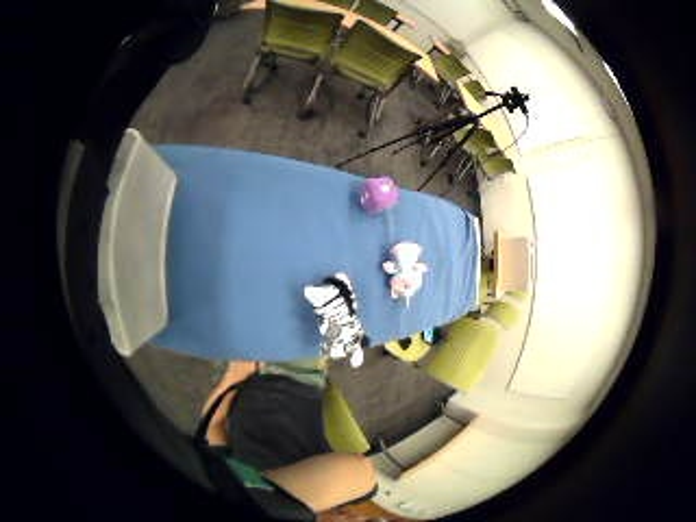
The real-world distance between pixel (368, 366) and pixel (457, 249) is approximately 137.4cm.
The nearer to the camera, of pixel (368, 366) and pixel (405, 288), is pixel (405, 288).
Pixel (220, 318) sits 24.9cm from the camera.
